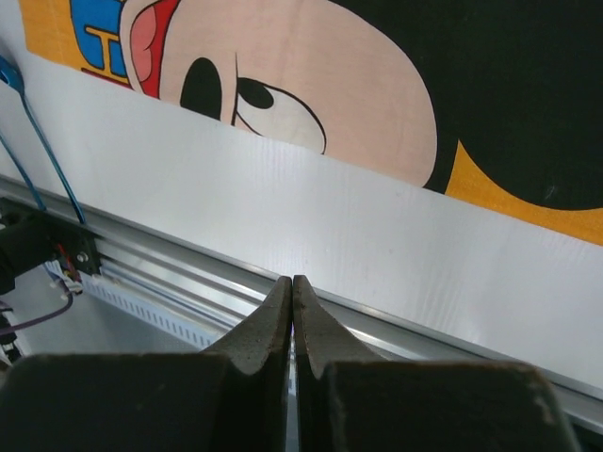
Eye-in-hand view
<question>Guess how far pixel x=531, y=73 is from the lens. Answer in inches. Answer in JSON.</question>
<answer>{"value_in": 7.1}</answer>
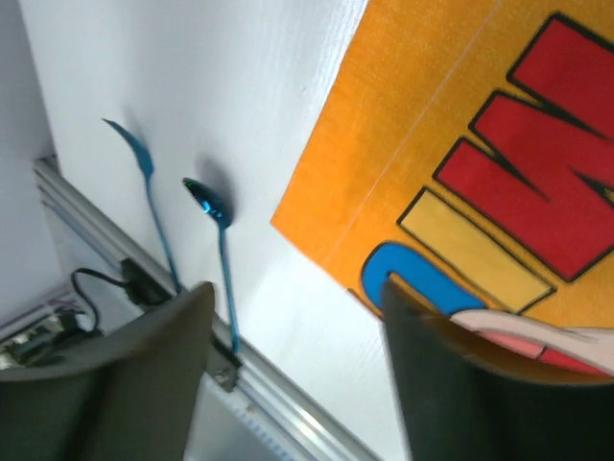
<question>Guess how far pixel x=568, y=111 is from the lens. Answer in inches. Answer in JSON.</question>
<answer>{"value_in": 5.3}</answer>
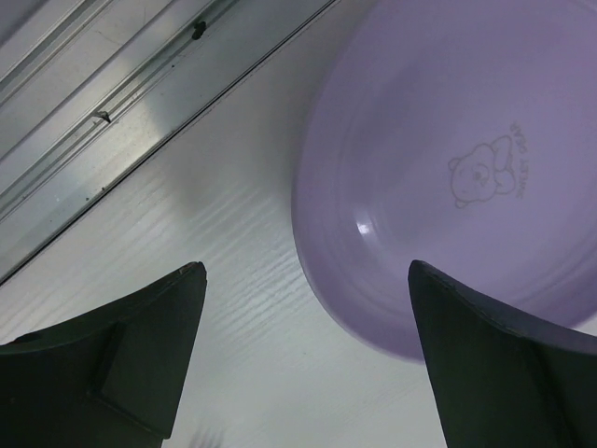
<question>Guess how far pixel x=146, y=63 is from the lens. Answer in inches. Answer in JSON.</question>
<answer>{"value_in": 5.7}</answer>
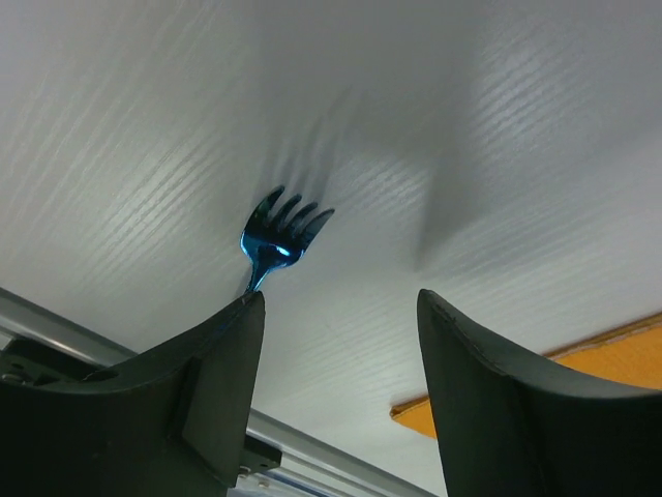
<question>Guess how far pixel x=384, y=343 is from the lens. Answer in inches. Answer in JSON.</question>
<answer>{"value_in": 7.6}</answer>
